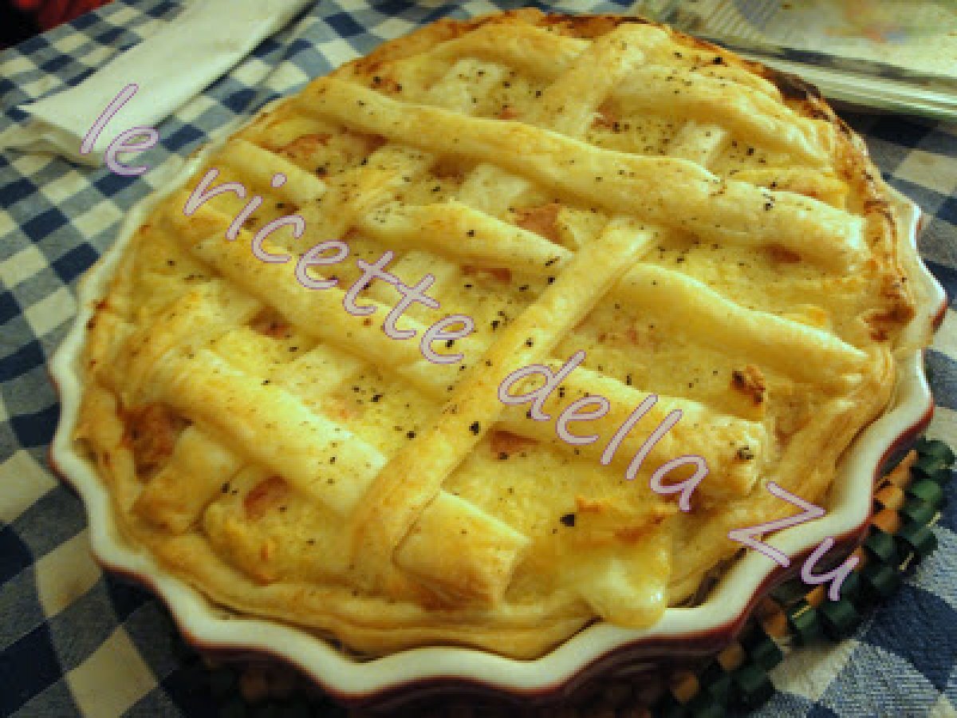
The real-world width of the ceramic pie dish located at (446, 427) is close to 26.7 centimetres.
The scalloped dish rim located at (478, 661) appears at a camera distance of 37.5 centimetres.
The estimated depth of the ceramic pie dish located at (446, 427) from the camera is 40.3 centimetres.
